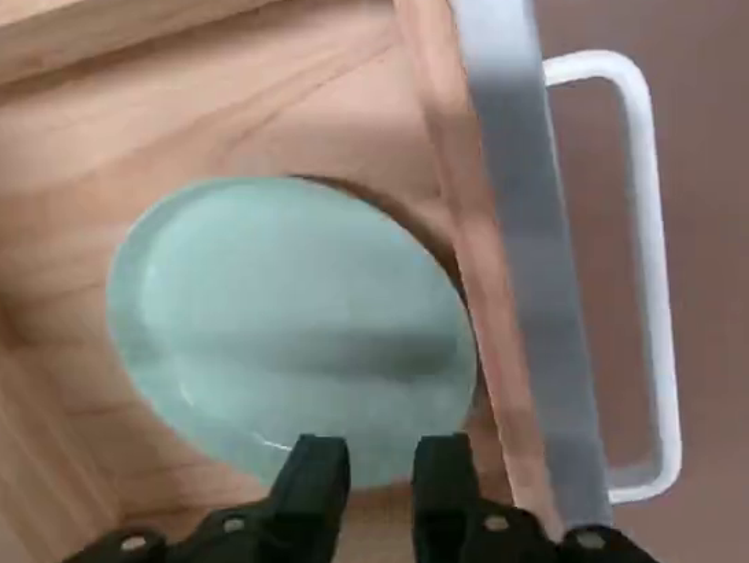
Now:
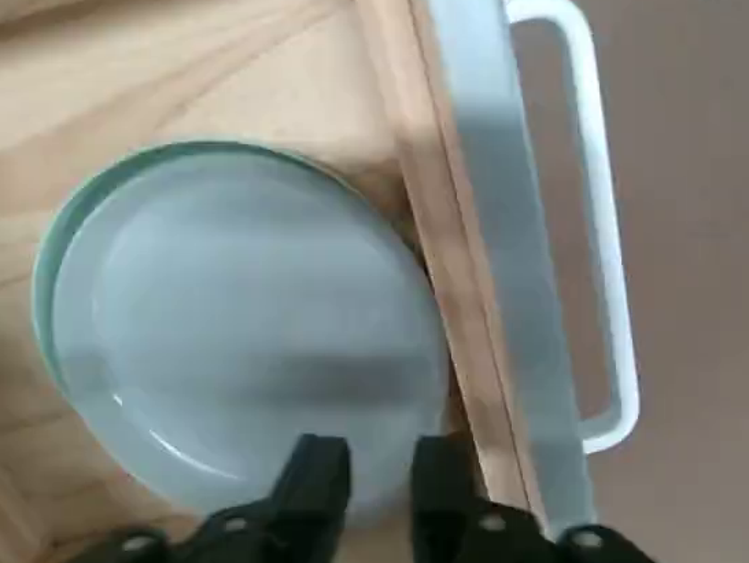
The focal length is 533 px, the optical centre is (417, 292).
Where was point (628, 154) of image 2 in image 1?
[704, 170]
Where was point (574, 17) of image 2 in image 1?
[633, 74]
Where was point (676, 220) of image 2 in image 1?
out of view
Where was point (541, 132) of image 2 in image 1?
[610, 145]
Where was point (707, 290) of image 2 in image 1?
out of view
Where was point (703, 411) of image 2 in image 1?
out of view
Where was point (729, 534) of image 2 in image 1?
out of view
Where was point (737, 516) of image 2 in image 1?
out of view
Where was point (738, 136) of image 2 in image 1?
out of view
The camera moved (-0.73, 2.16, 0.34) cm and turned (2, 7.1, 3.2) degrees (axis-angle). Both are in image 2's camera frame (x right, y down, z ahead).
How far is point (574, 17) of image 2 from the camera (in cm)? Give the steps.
Match in image 1: (633, 74)
Lens distortion: small
Corrected for the turn = (633, 74) rotated by (-2, -7.1, -3.2) degrees = (546, 94)
Disparity in y = 94 − 17 = 77 px
Pixels from centre = 94 − 292 = -198 px
Depth = (focal length × move down − pixels from centre × move ahead) / disparity = (533 × 2.16 − (-198) × 0.34) / 77 = (1151.28 − (-67.32)) / 77 = 1218.6 / 77 = 15.8 cm
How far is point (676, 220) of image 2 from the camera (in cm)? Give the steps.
Match in image 1: out of view, so can't triangulate
Depth by eye ≈ 44.3 cm
